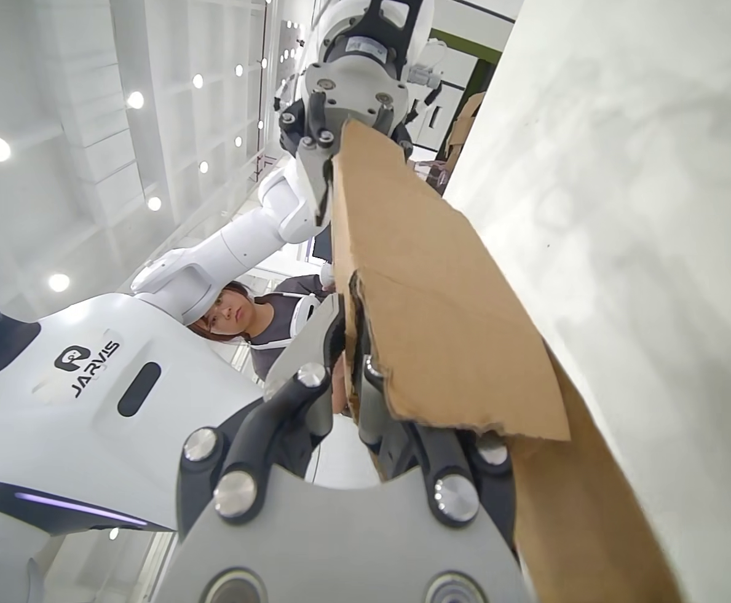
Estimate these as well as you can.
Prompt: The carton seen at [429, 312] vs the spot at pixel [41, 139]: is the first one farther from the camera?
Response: No.

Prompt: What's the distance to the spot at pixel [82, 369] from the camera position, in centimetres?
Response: 30.0 cm.

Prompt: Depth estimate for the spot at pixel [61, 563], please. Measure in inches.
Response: 116.3 in.

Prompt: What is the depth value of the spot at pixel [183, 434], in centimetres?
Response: 35.1 cm.

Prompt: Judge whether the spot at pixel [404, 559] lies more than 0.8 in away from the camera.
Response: Yes.

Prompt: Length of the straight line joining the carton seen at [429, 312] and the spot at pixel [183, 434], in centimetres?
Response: 39.6 cm.

